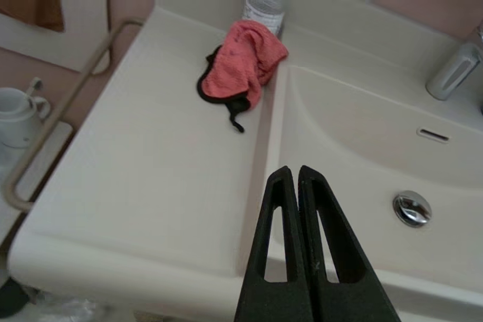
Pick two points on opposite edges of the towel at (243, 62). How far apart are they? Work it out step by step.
Physical span ~ 13.7 cm
Endpoints: (220, 104), (265, 25)
Span in the image = sqrt((265 - 220)**2 + (104 - 25)**2) = 91 px
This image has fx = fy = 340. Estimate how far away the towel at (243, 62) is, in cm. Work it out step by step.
Distance = focal length * physical span / span in the image = 340 * 13.7 / 91 = 51.2 cm
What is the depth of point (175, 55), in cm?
54.6
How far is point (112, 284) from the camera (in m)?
0.336
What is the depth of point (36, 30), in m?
0.651
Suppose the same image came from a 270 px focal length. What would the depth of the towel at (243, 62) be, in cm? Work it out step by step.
Distance = focal length * physical span / span in the image = 270 * 13.7 / 91 = 40.6 cm
